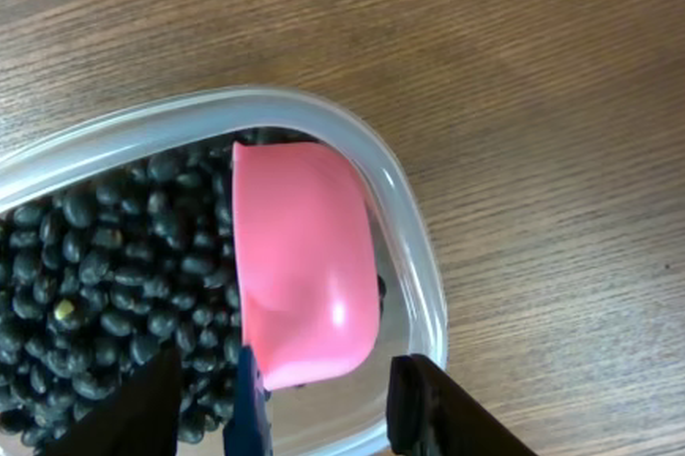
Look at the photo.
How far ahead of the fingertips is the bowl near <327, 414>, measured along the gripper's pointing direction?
4.7 cm
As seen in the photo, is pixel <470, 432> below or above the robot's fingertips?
Below
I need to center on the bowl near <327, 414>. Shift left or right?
Right
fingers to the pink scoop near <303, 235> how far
4.9 cm
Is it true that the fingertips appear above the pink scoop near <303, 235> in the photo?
No
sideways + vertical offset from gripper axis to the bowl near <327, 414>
Right: 1.1 cm and down: 6.1 cm
